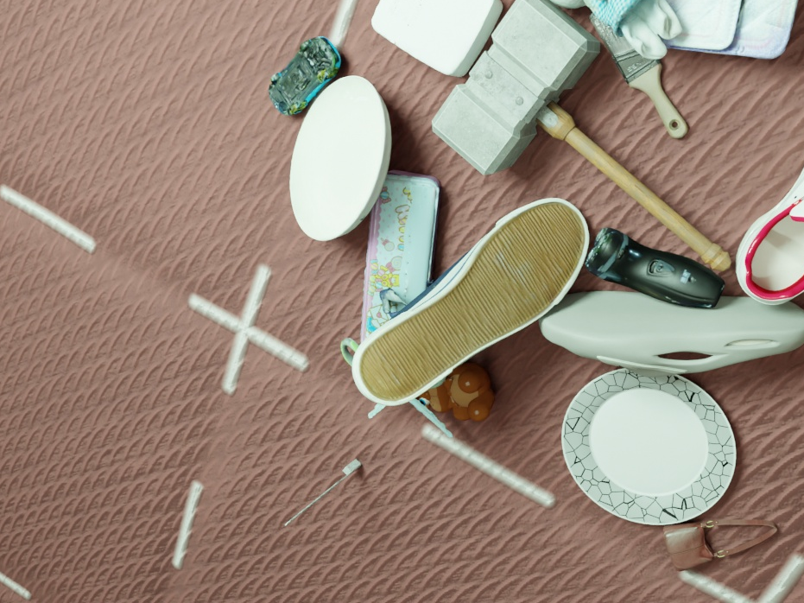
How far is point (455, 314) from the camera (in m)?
0.787
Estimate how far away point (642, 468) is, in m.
0.876
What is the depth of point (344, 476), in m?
0.950
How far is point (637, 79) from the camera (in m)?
0.777
